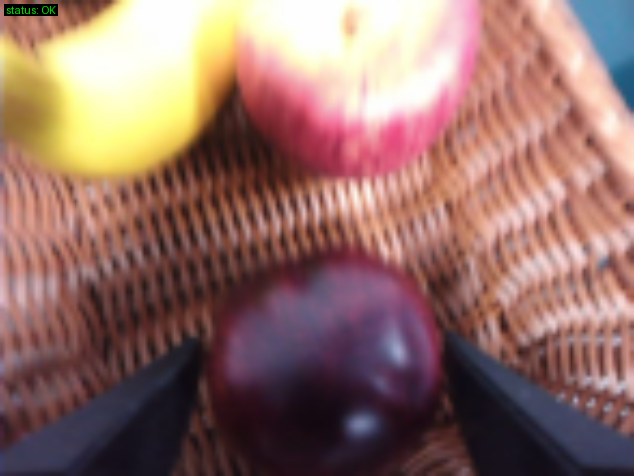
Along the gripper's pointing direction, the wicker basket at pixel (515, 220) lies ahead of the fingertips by 36 millimetres.
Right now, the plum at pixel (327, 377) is 31 millimetres from the gripper tips.
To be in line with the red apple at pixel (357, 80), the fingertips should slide 7 millimetres to the right.
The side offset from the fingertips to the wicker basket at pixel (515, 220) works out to 62 millimetres to the right.
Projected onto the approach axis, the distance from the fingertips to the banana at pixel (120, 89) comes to 9 millimetres.
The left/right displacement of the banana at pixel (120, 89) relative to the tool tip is 50 millimetres to the left.
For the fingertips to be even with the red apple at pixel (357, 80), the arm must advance 11 millimetres.
